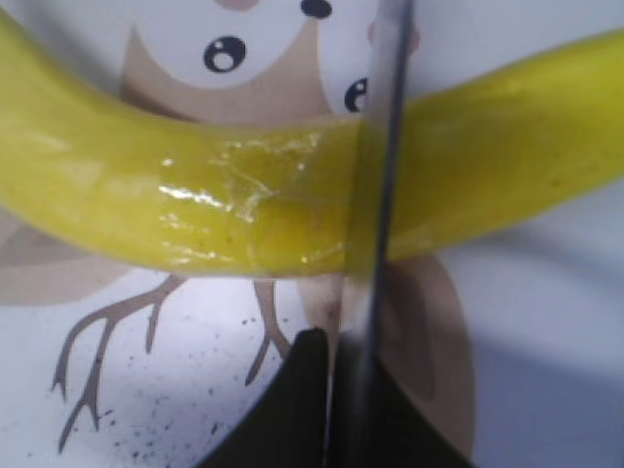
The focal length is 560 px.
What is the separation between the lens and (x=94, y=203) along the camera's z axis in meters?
0.103

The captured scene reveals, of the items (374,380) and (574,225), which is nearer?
(374,380)

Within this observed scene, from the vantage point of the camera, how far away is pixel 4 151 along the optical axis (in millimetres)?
103

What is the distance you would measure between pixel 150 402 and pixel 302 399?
0.062m

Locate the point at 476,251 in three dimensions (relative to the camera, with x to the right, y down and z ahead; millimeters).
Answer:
(39, 4, 132)

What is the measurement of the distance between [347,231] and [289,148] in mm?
19

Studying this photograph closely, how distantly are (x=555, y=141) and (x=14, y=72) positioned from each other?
100 millimetres

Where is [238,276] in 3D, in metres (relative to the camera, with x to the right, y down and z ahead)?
(-0.014, 0.008, 0.109)

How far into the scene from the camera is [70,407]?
137 mm

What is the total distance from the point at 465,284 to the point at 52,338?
0.099m

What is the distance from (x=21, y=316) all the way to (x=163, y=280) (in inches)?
1.38

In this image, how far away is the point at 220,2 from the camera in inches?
5.27

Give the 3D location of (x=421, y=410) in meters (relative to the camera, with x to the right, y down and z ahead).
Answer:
(0.026, 0.042, 0.133)

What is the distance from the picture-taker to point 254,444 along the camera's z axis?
7.7cm

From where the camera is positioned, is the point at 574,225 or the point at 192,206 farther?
the point at 574,225

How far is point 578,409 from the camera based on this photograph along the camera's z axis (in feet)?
0.435

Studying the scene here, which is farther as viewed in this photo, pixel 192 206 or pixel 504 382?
pixel 504 382

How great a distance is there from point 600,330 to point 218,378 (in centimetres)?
9.1

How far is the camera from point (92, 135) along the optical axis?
104 millimetres

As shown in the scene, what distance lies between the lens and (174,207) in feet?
0.337

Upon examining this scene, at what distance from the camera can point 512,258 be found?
0.132 meters
